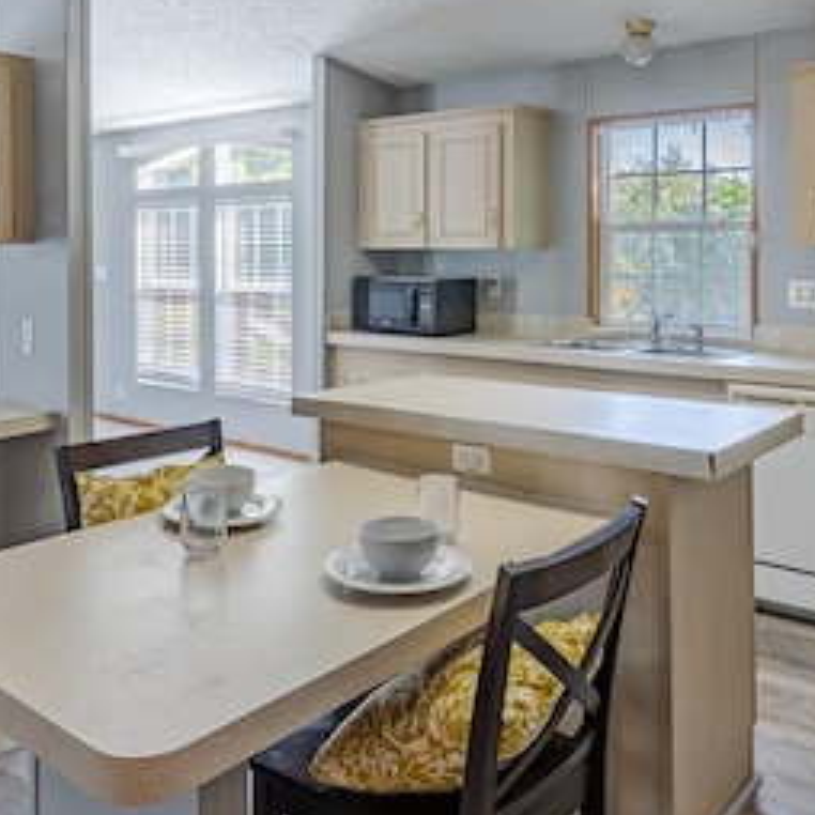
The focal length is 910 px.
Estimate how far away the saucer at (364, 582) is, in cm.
150.5
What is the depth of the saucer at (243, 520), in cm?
182.6
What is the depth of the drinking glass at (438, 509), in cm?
172.4
